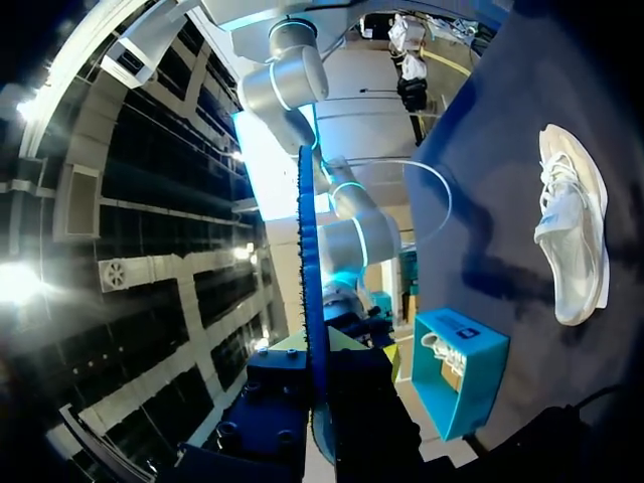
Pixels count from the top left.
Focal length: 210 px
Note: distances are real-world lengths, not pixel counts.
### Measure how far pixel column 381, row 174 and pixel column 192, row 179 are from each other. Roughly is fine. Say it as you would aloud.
four hundred fifty-one centimetres

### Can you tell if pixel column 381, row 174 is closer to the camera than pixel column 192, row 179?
yes

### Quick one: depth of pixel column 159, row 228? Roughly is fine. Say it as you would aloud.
three hundred forty-nine centimetres

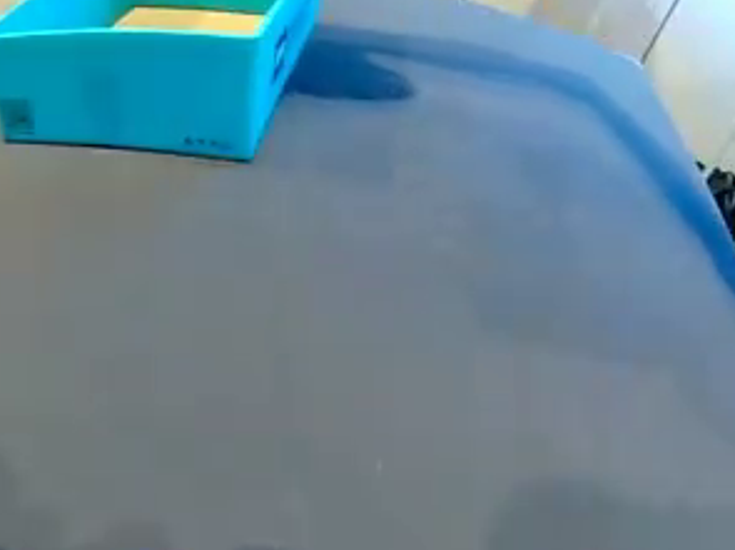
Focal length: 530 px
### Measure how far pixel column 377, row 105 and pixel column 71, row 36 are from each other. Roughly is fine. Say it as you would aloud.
thirty-six centimetres

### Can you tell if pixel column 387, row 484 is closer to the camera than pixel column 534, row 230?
yes

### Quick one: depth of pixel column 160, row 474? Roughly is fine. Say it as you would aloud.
thirty-one centimetres

